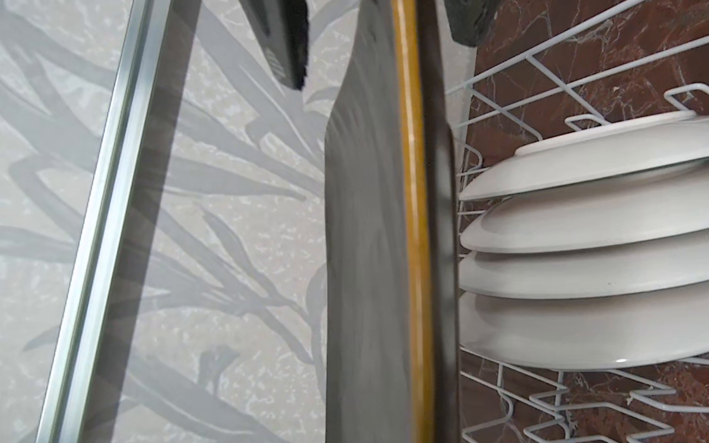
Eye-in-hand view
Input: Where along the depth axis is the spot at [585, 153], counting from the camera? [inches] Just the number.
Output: 7.6
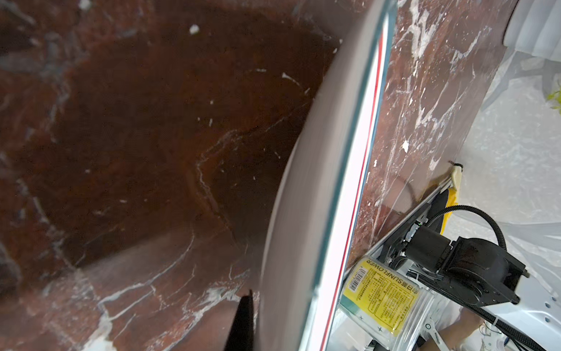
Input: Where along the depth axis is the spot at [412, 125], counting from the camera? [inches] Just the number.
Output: 11.2
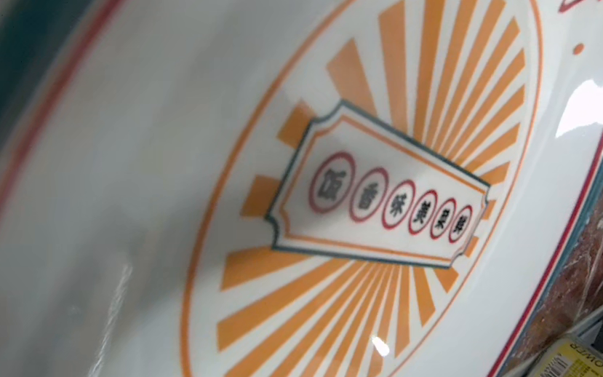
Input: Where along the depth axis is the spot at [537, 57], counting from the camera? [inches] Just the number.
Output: 5.5
